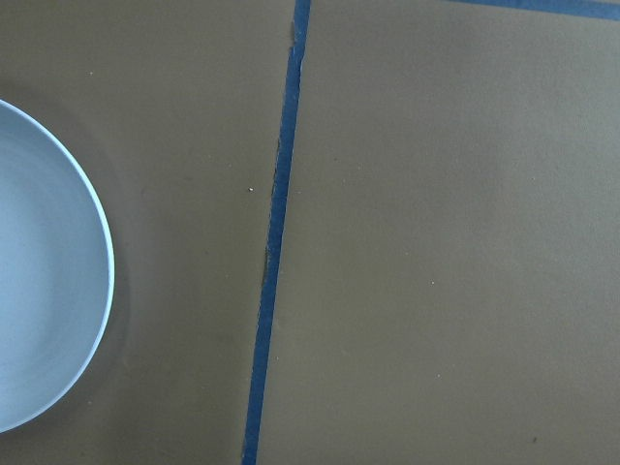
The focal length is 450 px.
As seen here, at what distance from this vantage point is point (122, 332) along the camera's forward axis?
306 mm

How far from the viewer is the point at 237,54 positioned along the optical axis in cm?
29.0

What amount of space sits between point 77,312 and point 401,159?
233 millimetres

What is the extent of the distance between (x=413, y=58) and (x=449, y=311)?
167 millimetres

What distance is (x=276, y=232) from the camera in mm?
298

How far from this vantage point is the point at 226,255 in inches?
11.81

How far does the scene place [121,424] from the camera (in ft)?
1.016

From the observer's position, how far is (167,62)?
292 millimetres

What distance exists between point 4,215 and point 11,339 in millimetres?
83

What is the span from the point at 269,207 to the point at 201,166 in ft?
0.172

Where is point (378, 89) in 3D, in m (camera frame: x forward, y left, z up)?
(0.289, -0.043, 0.091)

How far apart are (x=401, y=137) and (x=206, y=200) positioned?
134 millimetres

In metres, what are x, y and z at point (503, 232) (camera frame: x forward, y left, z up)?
(0.294, -0.126, -0.001)

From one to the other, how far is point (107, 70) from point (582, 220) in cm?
32.6

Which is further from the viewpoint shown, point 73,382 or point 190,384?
point 190,384

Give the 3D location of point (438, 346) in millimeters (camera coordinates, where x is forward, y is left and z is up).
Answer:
(301, -85, -77)

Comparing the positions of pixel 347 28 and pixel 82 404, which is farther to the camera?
pixel 82 404

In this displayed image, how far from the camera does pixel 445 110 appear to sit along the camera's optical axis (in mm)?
289

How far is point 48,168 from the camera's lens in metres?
0.286

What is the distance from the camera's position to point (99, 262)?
0.937 feet

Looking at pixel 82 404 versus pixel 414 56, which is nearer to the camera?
pixel 414 56
